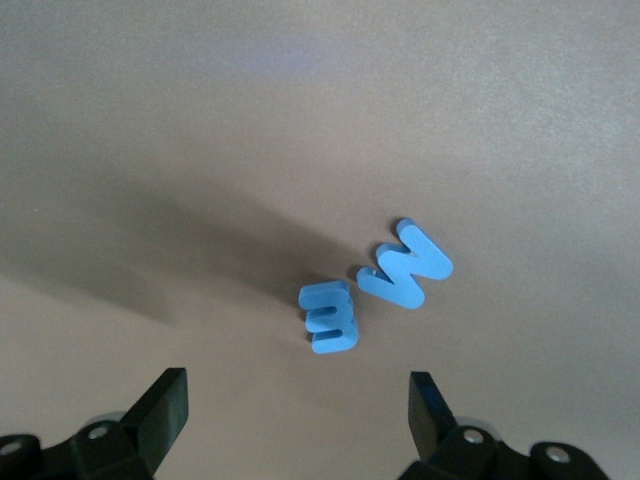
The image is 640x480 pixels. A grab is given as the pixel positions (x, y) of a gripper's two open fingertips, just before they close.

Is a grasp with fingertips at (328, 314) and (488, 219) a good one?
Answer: No

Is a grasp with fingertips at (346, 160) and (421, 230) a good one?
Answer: No

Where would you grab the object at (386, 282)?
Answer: [[359, 235], [449, 296]]

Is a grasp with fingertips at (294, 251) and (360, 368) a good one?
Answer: Yes

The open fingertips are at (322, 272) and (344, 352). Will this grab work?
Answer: Yes

